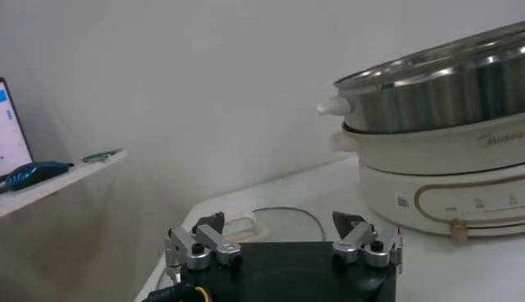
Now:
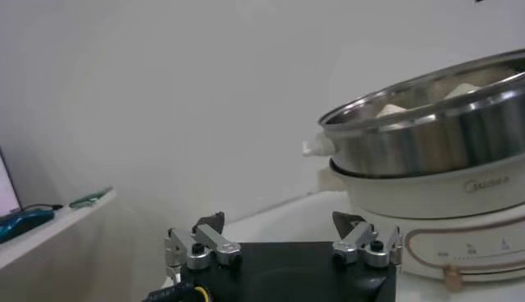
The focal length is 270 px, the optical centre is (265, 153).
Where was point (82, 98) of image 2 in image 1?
[95, 60]
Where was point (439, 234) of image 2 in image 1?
[448, 189]
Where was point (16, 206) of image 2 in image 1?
[29, 161]
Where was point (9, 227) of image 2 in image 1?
[26, 175]
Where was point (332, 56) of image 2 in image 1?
[348, 26]
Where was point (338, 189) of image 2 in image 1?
[350, 150]
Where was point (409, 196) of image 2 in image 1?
[421, 152]
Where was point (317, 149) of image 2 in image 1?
[332, 109]
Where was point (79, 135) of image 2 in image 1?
[91, 97]
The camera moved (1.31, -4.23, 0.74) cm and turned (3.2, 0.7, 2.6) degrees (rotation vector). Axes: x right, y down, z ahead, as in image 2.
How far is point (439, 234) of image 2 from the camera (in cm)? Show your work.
Match in image 1: (448, 189)
Lens distortion: small
Corrected for the turn = (448, 189) rotated by (-3.2, -0.7, -2.6) degrees = (446, 196)
Disparity in y = 196 - 234 = -38 px
Pixels from centre = 196 - 153 = 43 px
Depth = (focal length * move down - pixels from centre * move ahead) / disparity = (270 * (-4.23) - 43 * 0.74) / (-38) = (-1142.1 - 31.82) / (-38) = -1173.92 / (-38) = 30.9 cm
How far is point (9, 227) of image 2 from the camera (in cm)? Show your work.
Match in image 1: (26, 175)
Lens distortion: small
Corrected for the turn = (26, 175) rotated by (-3.2, -0.7, -2.6) degrees = (20, 202)
Disparity in y = 202 - 227 = -25 px
Pixels from centre = 202 - 153 = 49 px
Depth = (focal length * move down - pixels from centre * move ahead) / disparity = (270 * (-4.23) - 49 * 0.74) / (-25) = (-1142.1 - 36.26) / (-25) = -1178.36 / (-25) = 47.1 cm
